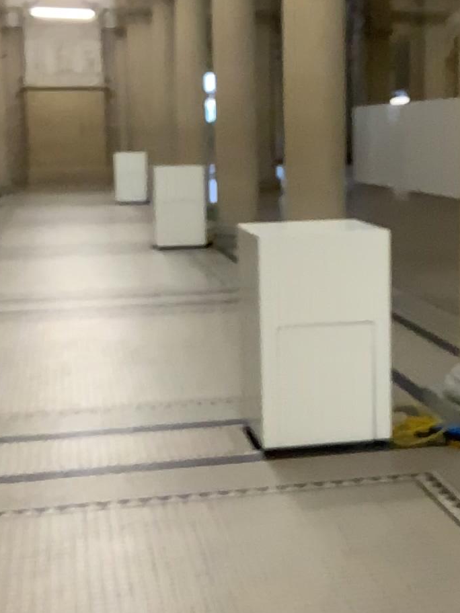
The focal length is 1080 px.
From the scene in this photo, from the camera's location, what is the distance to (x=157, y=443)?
4.96m

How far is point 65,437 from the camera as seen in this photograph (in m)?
5.00

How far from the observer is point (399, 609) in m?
3.30

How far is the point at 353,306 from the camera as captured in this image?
4861 millimetres

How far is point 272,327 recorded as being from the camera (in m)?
4.80

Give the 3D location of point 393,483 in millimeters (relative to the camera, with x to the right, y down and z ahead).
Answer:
(668, 723, 4410)

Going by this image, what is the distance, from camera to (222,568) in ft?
12.0

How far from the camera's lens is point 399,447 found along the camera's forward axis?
4852mm

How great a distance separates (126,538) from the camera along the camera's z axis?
12.9 feet

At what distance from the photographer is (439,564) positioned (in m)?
3.63
